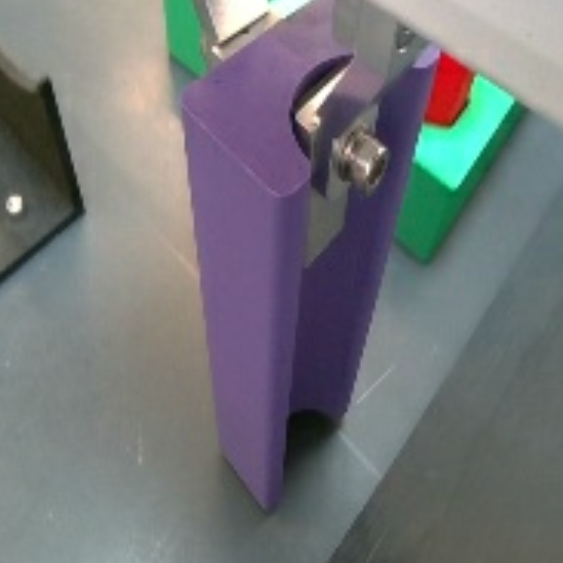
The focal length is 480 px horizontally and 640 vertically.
The distance from the camera to the point at (219,438) is 22 cm.
The distance between the lens and the point at (444,416) is 23 cm.
The depth of the point at (484,370) is 24 cm.
Of the two, the point at (81,456) and the point at (66,44), the one nearest the camera is the point at (81,456).
From the viewpoint of this photo, the point at (241,490) is 23 cm away.
